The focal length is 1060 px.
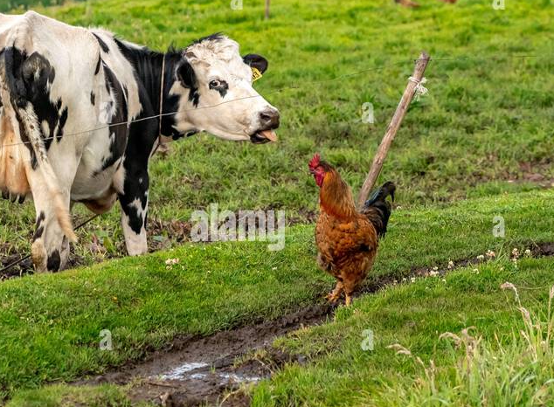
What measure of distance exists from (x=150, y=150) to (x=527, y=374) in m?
5.50

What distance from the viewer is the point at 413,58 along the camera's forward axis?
22.5 m

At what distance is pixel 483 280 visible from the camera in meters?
10.5

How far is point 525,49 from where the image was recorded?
23.6 meters

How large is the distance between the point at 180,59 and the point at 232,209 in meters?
3.46

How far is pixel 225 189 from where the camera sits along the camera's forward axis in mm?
15485

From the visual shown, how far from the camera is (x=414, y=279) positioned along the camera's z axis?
1100cm

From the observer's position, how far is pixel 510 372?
6847 mm

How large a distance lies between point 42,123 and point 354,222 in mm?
2890

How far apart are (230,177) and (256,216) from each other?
5.52 ft

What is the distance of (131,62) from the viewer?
11273 millimetres

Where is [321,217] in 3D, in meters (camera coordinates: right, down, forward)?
(0.40, 0.13, 9.60)

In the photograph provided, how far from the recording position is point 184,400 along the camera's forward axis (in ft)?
25.1

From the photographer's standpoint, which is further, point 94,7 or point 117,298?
point 94,7

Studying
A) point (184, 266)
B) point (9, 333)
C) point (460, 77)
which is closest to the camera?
point (9, 333)

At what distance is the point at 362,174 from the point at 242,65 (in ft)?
15.8

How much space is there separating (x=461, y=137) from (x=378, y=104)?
195cm

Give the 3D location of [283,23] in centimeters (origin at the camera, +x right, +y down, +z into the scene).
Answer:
(14, -420, 2517)

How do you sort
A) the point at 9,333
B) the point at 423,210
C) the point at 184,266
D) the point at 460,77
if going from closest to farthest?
the point at 9,333, the point at 184,266, the point at 423,210, the point at 460,77

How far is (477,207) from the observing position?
46.6 ft

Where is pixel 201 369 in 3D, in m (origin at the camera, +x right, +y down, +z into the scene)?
(-0.63, 1.37, 8.75)

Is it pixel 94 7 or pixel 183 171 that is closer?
pixel 183 171

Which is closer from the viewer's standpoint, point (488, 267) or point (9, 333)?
point (9, 333)
